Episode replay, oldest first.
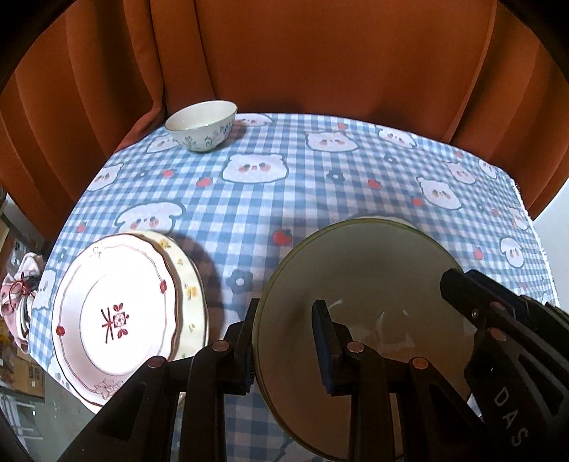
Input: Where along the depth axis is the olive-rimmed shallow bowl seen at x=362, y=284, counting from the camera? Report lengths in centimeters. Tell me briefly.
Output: 13.3 cm or so.
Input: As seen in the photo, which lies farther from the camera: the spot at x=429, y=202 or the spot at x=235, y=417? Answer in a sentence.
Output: The spot at x=429, y=202 is further away.
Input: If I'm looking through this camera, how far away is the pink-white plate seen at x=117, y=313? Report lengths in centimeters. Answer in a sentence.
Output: That's 16.8 cm.
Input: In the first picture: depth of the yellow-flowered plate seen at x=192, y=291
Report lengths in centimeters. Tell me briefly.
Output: About 17.2 cm from the camera.
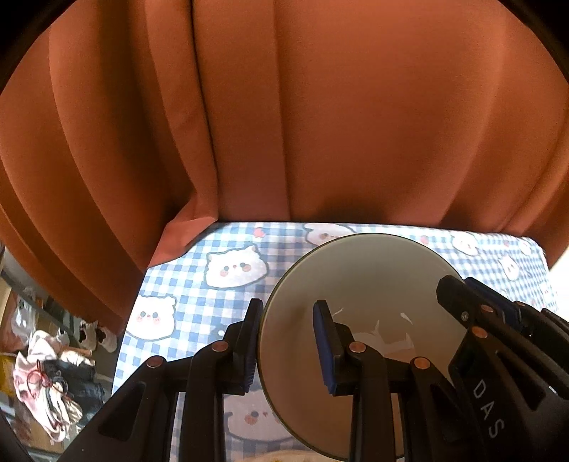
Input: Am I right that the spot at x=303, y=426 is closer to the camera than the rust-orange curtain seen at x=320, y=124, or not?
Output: Yes
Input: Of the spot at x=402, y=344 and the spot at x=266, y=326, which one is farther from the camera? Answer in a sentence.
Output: The more distant is the spot at x=402, y=344.
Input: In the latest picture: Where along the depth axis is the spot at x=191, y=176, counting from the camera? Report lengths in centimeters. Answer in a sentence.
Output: That's 26.4 cm.
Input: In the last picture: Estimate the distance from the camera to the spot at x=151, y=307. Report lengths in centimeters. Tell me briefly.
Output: 29.2 cm from the camera.
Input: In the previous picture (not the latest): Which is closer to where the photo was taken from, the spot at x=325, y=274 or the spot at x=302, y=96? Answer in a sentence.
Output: The spot at x=325, y=274 is in front.
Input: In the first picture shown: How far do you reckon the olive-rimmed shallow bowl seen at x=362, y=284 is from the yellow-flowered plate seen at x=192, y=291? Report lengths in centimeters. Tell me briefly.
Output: Roughly 13.5 cm.
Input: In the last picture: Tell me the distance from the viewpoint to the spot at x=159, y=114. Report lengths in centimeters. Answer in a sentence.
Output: That's 26.8 cm.
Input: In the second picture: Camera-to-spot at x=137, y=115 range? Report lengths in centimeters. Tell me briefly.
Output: Roughly 24.8 cm from the viewpoint.
